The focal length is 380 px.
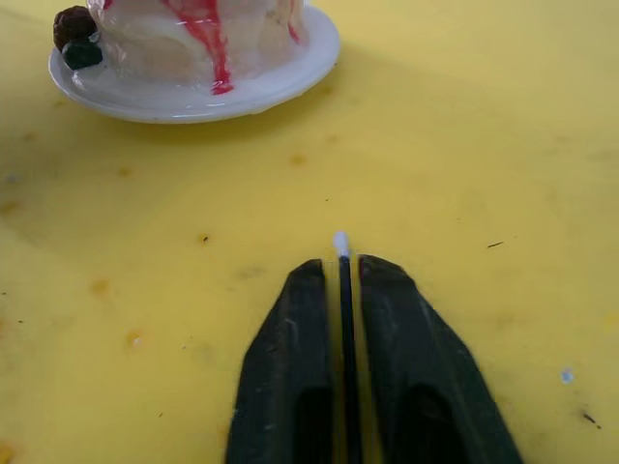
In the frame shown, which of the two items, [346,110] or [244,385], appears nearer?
[244,385]

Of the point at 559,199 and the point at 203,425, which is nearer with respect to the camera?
the point at 203,425

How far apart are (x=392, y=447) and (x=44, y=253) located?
10.5 cm

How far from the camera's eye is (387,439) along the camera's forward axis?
0.07 metres

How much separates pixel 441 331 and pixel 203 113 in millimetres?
104

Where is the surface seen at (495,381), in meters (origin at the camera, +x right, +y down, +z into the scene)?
(0.043, 0.035, 0.088)

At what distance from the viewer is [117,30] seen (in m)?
0.13

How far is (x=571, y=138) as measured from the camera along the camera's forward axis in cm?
14.9

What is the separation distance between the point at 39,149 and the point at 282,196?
9.3 cm

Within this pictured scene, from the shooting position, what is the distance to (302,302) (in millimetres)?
79

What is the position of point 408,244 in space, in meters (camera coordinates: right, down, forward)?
(0.029, 0.004, 0.113)

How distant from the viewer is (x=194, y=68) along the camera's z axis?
13.2 cm

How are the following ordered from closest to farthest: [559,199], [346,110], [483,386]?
[483,386] < [559,199] < [346,110]

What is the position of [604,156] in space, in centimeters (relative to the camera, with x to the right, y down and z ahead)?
(11.2, -2.9, 14.3)

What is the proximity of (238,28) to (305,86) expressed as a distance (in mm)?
31

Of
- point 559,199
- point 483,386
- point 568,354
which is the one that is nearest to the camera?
point 483,386

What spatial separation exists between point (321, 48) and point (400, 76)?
4.3 centimetres

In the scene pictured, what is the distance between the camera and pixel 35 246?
0.11 m

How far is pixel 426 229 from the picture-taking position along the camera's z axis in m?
0.12

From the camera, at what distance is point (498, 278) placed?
4.19 inches

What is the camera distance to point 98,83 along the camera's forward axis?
0.14 meters

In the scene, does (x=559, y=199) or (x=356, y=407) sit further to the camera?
(x=559, y=199)
